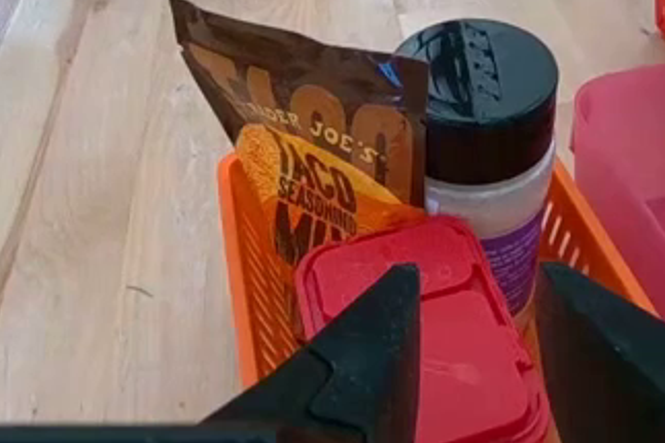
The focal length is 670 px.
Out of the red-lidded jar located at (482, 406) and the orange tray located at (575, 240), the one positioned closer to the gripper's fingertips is the red-lidded jar.
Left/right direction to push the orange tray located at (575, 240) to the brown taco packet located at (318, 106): left.
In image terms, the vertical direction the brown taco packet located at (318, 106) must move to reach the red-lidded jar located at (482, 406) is down.
